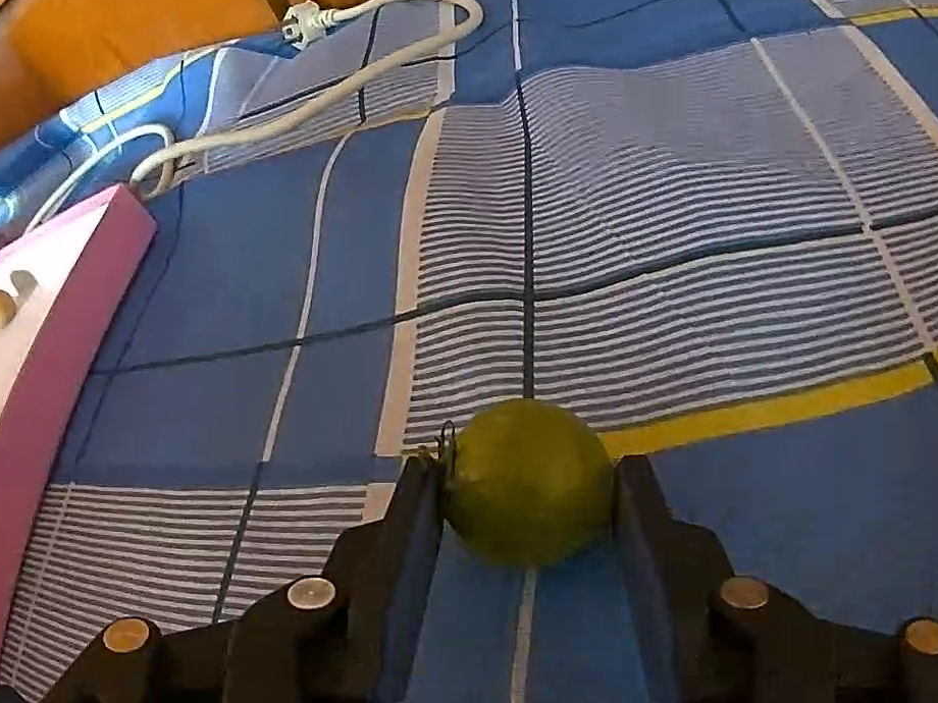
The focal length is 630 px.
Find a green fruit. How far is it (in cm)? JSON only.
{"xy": [531, 476], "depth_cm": 10.4}
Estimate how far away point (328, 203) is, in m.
0.222
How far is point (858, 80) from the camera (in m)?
0.184
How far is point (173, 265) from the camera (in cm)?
23.9
